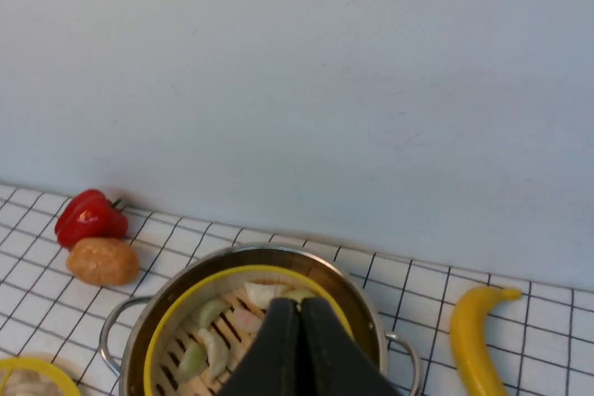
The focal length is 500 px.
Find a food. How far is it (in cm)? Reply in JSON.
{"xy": [104, 263], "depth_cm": 65.3}
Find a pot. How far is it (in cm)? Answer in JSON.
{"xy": [271, 255], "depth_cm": 61.4}
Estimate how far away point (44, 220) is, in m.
0.794
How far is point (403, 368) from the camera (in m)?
0.576
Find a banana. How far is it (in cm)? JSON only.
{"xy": [481, 297], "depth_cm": 59.5}
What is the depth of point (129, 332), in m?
0.641
